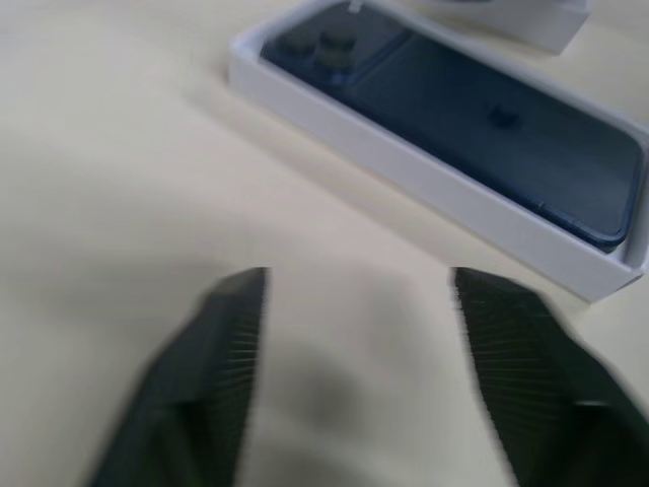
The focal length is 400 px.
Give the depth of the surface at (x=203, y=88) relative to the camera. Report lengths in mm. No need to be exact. 168 millimeters.
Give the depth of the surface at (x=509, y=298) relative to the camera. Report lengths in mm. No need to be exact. 78 millimeters.
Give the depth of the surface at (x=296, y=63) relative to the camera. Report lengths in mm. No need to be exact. 159 millimeters.
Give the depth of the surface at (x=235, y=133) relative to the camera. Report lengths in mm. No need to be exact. 158 millimeters.
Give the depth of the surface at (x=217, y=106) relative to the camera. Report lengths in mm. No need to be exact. 164 millimeters.
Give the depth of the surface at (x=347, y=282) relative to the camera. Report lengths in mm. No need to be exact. 127 millimeters.
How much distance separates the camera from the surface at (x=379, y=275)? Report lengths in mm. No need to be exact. 131 millimeters.
